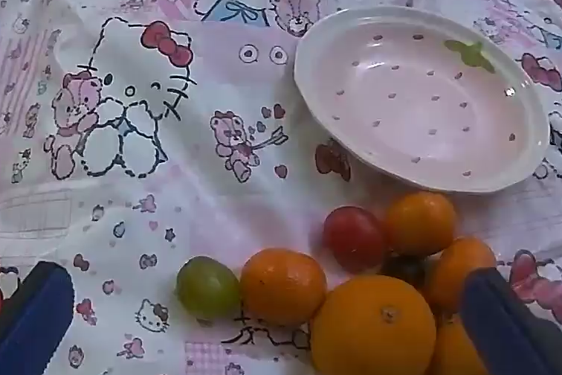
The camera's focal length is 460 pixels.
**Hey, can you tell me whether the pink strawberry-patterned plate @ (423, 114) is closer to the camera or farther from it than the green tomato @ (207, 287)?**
Farther.

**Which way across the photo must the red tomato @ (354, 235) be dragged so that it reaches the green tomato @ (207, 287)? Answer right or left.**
Left.

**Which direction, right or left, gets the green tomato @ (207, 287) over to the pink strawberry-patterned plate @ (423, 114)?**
Right.

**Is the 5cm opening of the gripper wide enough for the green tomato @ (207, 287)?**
Yes.

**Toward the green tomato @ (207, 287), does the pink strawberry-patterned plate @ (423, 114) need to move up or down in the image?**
Down.

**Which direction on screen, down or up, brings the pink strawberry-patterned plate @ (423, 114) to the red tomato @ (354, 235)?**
Down.

